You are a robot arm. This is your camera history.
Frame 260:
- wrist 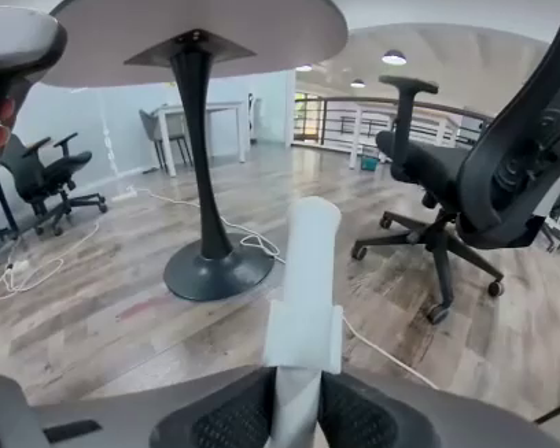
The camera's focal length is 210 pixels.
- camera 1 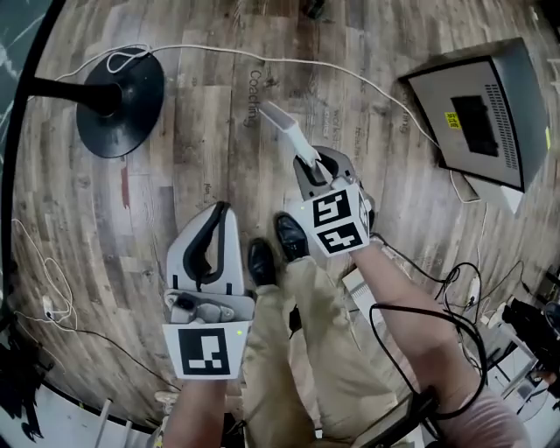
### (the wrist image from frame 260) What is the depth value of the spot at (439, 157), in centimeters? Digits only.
46.2

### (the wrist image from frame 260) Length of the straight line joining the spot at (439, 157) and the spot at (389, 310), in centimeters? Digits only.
46.0

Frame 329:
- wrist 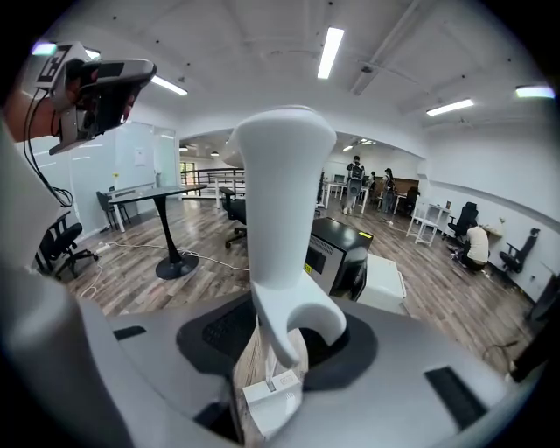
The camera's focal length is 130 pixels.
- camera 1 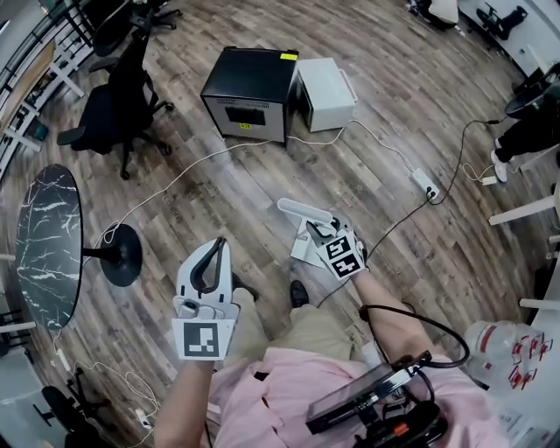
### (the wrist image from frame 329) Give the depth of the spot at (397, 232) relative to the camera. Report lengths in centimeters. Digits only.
219.5

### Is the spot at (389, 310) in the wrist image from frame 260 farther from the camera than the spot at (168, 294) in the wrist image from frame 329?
No.

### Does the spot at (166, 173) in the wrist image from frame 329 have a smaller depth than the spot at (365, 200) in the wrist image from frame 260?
No.

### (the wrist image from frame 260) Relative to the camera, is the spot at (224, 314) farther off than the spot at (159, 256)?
No.

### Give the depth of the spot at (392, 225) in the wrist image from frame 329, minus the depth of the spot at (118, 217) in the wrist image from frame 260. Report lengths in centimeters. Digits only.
134.9

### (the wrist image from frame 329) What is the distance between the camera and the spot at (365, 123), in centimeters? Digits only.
255.8

